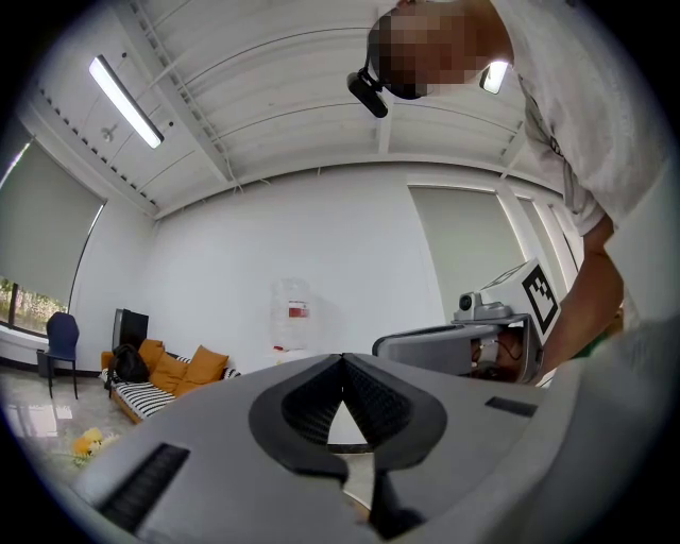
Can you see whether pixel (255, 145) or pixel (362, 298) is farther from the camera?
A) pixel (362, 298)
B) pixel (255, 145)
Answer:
B)
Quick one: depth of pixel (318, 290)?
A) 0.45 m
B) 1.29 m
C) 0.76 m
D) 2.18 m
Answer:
B)
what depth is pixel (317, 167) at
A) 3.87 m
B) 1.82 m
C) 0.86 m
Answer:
B)
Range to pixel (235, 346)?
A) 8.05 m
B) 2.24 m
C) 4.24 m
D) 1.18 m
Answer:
D)
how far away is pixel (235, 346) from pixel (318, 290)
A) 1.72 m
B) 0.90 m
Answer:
B)
